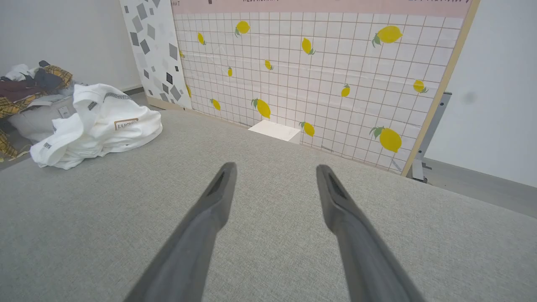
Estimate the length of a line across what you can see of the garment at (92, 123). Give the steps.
True span ≈ 13.5 cm
Opposite edges: (80, 85), (102, 156)
Apparent span = sqrt((102 - 80)^2 + (156 - 85)^2) = 74 px
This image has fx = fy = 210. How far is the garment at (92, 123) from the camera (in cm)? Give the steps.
Depth = focal length * true span / apparent span = 210 * 13.5 / 74 = 38.3 cm
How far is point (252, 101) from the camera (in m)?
1.091
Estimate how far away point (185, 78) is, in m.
1.297
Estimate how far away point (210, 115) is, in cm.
134.3
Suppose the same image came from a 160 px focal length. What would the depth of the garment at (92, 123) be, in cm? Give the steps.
Depth = focal length * true span / apparent span = 160 * 13.5 / 74 = 29.2 cm
